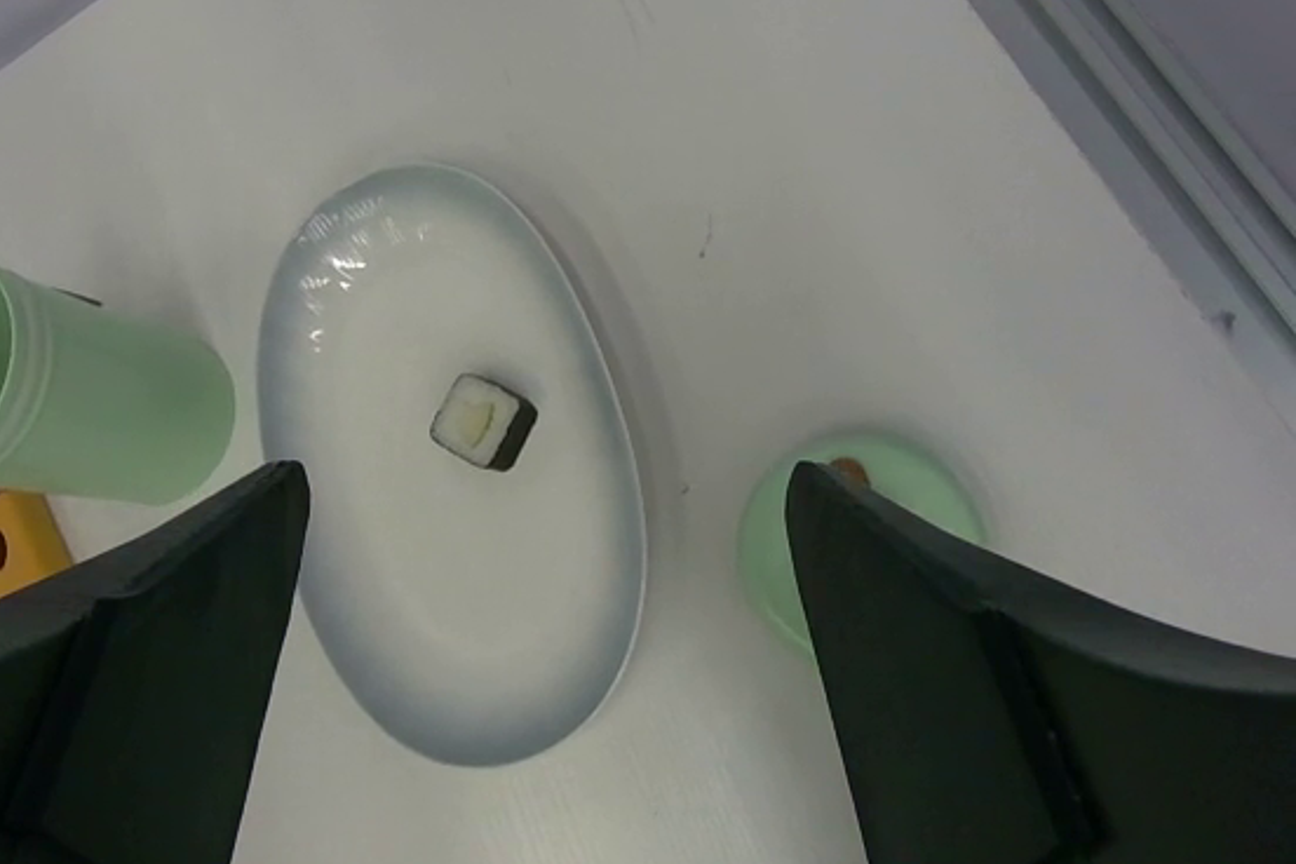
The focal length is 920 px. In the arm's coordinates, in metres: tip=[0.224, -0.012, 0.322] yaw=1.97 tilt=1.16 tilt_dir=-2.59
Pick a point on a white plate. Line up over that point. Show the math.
White plate: pixel (475, 595)
Spot straight below the gripper: (765, 564)
Offset right in the image ~ -0.147 m
Offset up in the image ~ -0.012 m
Image right, in the arm's axes = (cos(yaw), sin(yaw)) = (cos(1.97), sin(1.97)) = (-0.389, 0.921)
Image up, in the arm's axes = (-sin(yaw), cos(yaw)) = (-0.921, -0.389)
Move = offset right * image right + offset up * image up = -0.147 * (-0.389, 0.921) + (-0.012) * (-0.921, -0.389) = (0.068, -0.131) m
Goal = tip + move = (0.224, -0.012) + (0.068, -0.131) = (0.292, -0.143) m
Length of the move = sqrt(0.068**2 + (-0.131)**2) = 0.148 m
Lined up already (within 0.02 m)? 0.148 >= 0.02, so no
